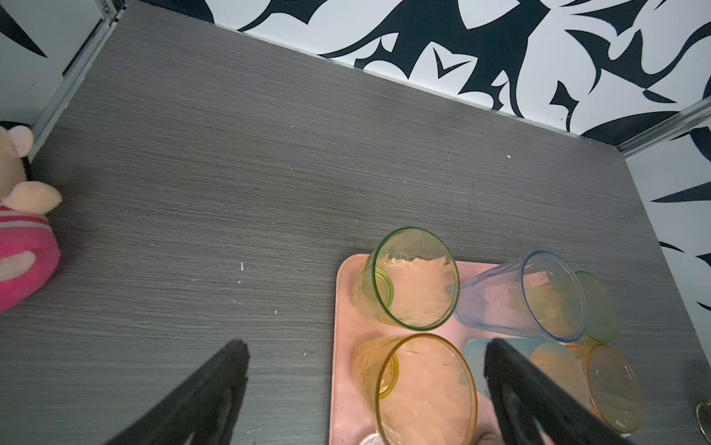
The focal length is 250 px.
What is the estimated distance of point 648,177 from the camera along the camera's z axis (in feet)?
2.120

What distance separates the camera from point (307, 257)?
33.6 cm

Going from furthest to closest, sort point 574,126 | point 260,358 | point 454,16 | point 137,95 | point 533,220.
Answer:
1. point 574,126
2. point 533,220
3. point 454,16
4. point 137,95
5. point 260,358

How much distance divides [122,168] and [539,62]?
74.2 cm

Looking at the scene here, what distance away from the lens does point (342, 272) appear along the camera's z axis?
0.337m

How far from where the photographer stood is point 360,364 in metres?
0.246

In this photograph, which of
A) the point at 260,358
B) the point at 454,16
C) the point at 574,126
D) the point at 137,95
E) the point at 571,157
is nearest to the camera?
the point at 260,358

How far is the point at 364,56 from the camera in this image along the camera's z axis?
1.675 ft

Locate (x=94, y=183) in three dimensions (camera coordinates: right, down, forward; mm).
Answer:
(-323, -33, 297)

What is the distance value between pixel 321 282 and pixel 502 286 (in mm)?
216

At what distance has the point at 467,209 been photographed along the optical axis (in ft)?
1.462

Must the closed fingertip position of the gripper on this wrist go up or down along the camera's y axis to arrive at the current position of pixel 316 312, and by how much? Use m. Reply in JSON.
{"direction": "down", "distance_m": 0.066}

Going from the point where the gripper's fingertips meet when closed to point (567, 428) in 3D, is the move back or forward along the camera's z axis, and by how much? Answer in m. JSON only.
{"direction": "back", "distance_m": 0.036}

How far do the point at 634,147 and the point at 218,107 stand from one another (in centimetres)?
100.0

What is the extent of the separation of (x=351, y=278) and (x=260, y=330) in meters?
0.124

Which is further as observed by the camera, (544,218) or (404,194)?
(544,218)

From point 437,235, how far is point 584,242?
0.340 meters

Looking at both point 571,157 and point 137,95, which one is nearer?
point 137,95

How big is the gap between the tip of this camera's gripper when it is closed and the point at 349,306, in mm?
238

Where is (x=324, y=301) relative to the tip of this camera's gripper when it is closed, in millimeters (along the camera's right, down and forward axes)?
(-49, 56, 228)

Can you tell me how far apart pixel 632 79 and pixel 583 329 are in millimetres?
612

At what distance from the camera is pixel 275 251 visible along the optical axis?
0.327m

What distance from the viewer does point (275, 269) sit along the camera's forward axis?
1.047ft

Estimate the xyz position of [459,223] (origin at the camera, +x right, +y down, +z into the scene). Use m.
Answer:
(0.166, 0.015, 0.429)

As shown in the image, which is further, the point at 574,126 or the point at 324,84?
the point at 574,126

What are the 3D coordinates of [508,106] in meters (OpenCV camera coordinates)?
(0.354, -0.243, 0.604)

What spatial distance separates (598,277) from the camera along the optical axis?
479 millimetres
